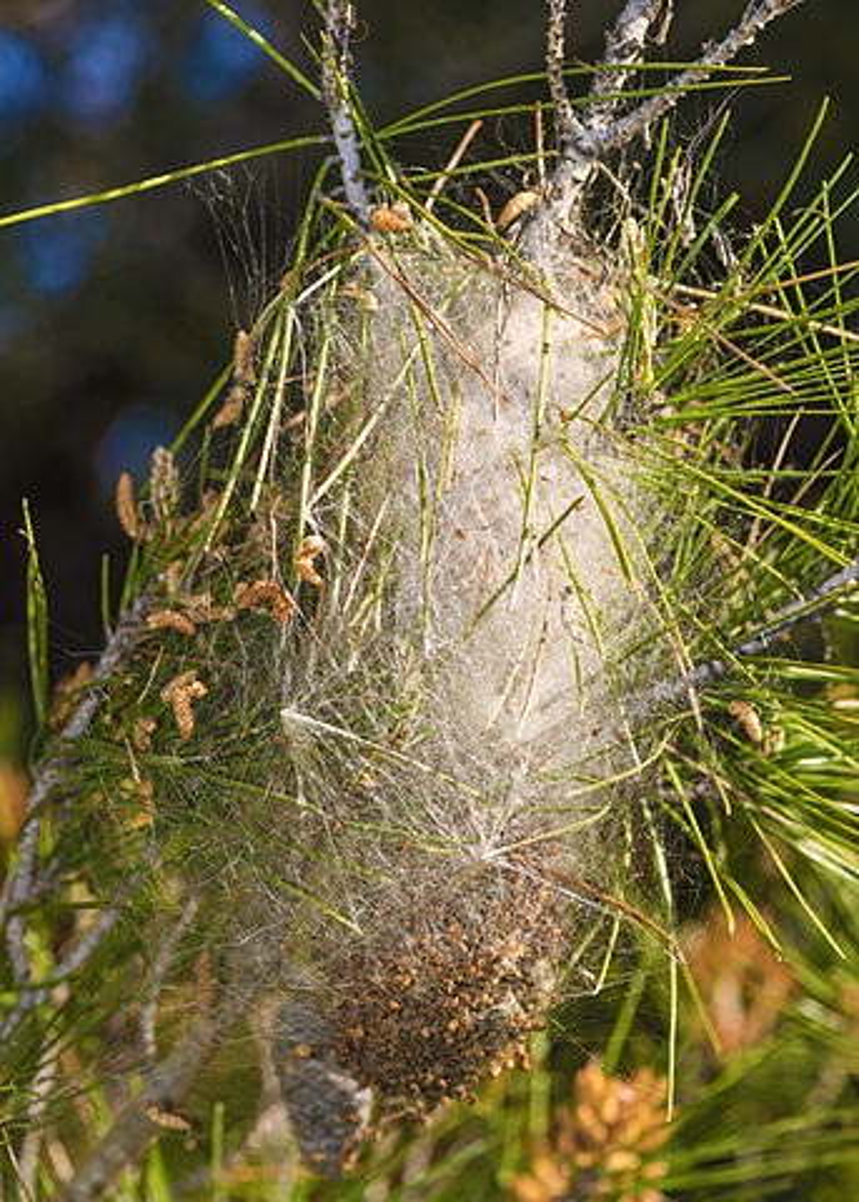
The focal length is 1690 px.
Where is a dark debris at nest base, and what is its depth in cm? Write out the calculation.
Pixel: (447, 995)
Endpoints: (349, 1070), (559, 905)
Span in the image = sqrt((559 - 349)^2 + (1070 - 905)^2) = 267 px
True span: about 6.0 cm
Depth = focal length * true span / span in the image = 1690 * 6.0 / 267 = 38.0 cm
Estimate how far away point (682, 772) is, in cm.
42.0
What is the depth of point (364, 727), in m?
0.378
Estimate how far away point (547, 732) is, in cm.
38.7
